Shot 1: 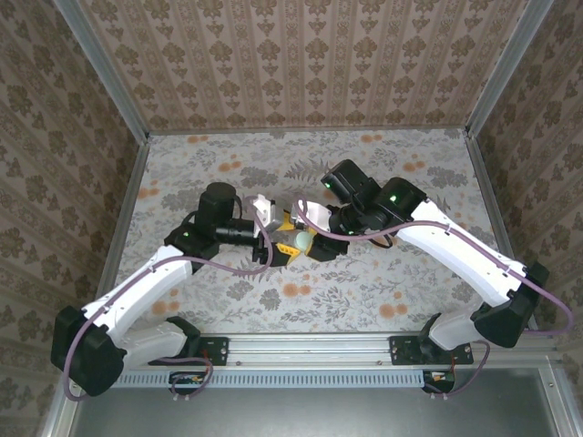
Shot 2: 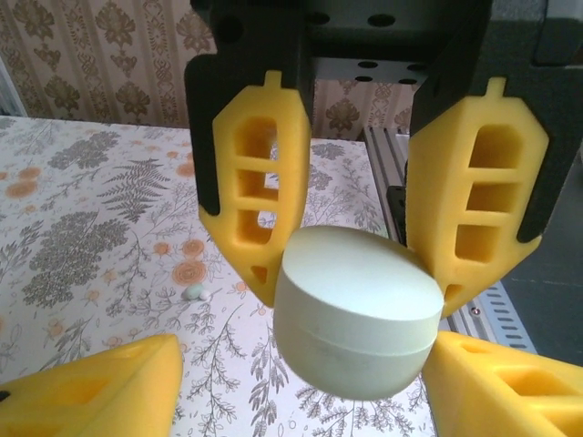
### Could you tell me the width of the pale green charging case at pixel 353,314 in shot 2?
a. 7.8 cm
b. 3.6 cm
b

